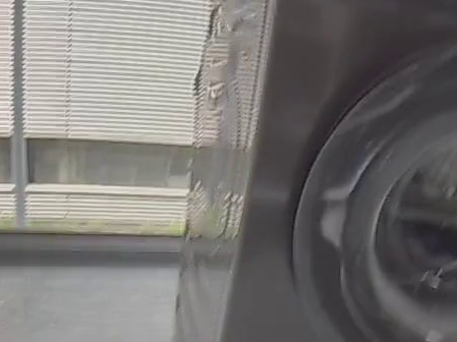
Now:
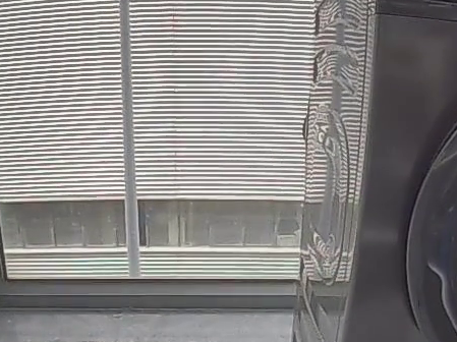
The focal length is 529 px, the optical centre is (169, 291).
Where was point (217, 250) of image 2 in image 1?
[106, 201]
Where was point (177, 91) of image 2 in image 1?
[71, 27]
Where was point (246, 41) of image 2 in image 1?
out of view
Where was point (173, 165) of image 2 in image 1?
[64, 102]
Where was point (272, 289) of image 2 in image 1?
[157, 243]
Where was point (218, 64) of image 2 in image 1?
[116, 7]
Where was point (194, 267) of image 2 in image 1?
[83, 217]
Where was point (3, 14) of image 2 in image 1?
out of view
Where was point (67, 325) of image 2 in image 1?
out of view
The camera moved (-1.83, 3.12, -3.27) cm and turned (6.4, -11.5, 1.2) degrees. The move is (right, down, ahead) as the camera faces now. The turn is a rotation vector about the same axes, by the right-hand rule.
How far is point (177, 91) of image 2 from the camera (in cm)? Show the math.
Match in image 1: (71, 27)
Lens distortion: too large to triangulate
Estimated depth ≈ 128.8 cm
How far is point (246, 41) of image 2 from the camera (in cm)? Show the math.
Match in image 1: out of view, so can't triangulate
Estimated depth ≈ 122.4 cm
